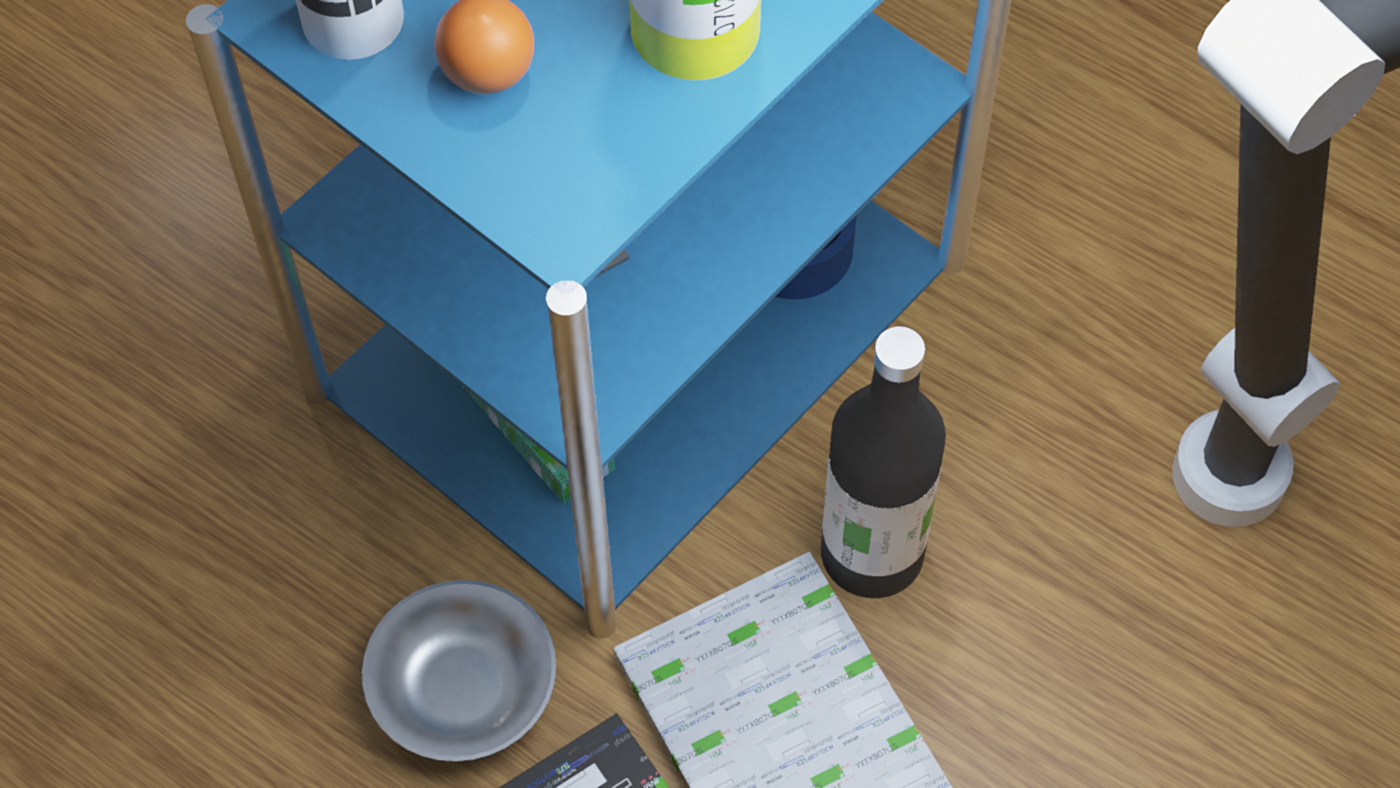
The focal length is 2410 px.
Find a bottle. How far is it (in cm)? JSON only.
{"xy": [883, 475], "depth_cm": 157.8}
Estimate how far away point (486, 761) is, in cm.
168.9
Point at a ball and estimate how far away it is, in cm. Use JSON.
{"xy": [484, 45], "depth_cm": 135.1}
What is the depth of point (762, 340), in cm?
184.1
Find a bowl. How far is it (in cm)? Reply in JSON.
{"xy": [459, 670], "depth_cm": 171.7}
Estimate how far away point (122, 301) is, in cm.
186.9
